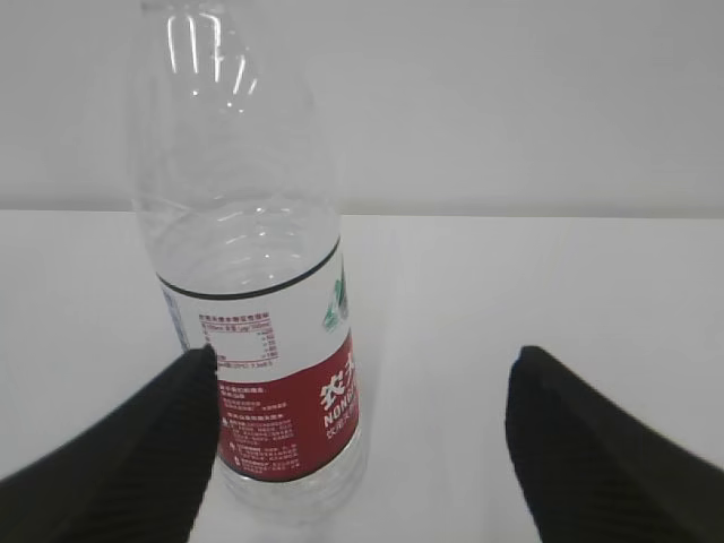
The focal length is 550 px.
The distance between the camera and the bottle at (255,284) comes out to 17 centimetres.
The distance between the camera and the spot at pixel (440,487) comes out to 25 centimetres.
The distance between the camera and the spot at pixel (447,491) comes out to 25 centimetres.
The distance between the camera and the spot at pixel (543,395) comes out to 10 centimetres.
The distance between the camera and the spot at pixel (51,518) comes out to 6 centimetres.
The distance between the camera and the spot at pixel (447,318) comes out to 34 centimetres.
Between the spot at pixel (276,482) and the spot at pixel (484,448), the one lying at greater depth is the spot at pixel (484,448).
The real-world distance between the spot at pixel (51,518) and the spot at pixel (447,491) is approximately 21 centimetres.
